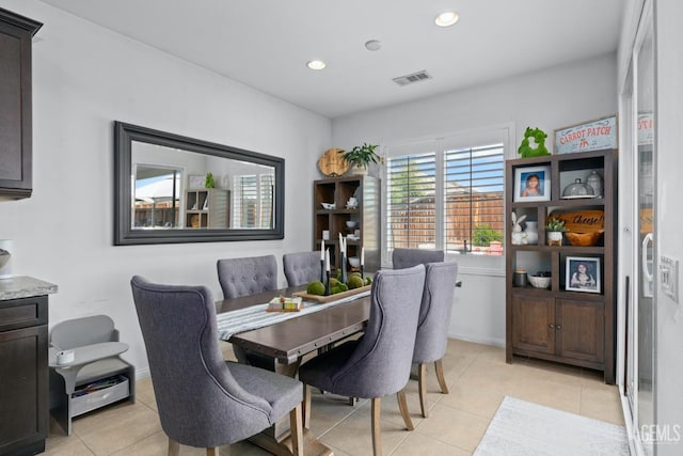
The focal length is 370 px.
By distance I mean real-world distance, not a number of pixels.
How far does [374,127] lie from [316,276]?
2.18 m

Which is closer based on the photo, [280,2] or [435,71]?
[280,2]

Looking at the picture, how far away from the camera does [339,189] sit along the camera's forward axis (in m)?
4.66

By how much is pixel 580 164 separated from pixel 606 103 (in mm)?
576

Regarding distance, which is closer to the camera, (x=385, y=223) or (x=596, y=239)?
(x=596, y=239)

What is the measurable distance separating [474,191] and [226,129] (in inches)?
105

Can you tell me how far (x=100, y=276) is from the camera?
2787 mm

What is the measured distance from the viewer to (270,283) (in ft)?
10.3

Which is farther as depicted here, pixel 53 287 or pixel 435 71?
pixel 435 71

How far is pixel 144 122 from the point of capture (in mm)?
3025

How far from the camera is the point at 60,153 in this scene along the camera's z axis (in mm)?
2566

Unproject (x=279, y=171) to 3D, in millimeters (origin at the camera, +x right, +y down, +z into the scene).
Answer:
(-725, -657, 4242)

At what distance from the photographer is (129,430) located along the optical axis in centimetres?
226

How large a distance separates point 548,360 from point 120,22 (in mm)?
4455

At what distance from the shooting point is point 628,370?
2.54 metres

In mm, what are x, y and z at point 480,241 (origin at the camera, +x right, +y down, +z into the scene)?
(1480, 147, 3881)

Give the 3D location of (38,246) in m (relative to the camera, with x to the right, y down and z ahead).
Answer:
(-2.05, 0.12, 2.47)

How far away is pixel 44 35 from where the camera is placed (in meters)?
2.49

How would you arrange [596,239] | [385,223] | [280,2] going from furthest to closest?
1. [385,223]
2. [596,239]
3. [280,2]

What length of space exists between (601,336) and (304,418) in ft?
8.04

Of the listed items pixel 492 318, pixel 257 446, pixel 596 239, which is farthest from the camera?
pixel 492 318

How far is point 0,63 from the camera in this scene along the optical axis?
202 cm

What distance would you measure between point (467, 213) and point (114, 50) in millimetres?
3544
